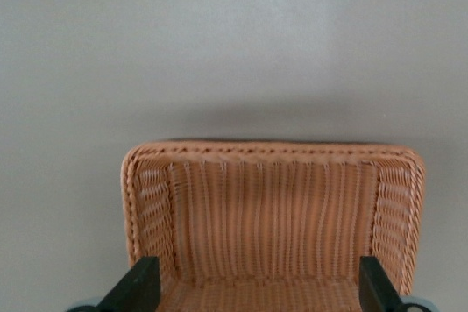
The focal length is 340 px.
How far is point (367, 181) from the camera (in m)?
0.448
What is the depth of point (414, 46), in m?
0.414
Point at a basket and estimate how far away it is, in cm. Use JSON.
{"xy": [271, 220], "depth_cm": 45.1}
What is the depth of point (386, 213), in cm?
44.7
